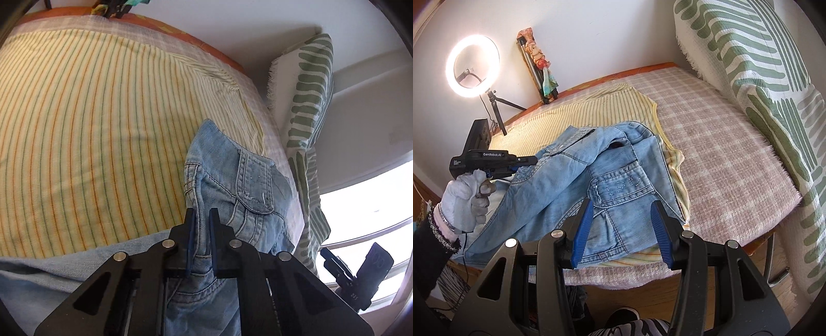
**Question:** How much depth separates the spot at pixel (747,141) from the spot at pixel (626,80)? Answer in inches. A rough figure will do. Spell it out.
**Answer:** ten inches

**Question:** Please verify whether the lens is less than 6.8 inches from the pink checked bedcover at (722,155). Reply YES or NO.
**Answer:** NO

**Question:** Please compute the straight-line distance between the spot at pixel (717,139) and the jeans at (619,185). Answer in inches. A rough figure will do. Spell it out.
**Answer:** eight inches

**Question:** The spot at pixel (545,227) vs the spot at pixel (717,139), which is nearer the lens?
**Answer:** the spot at pixel (545,227)

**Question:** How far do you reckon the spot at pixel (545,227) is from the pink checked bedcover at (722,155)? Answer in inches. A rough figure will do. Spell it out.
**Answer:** twelve inches

